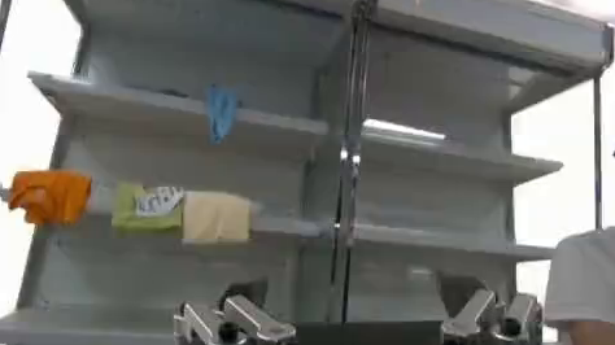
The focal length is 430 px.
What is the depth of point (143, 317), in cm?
139.7
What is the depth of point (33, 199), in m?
1.14
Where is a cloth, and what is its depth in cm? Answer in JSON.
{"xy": [49, 192], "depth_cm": 115.1}
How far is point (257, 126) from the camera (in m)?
1.41
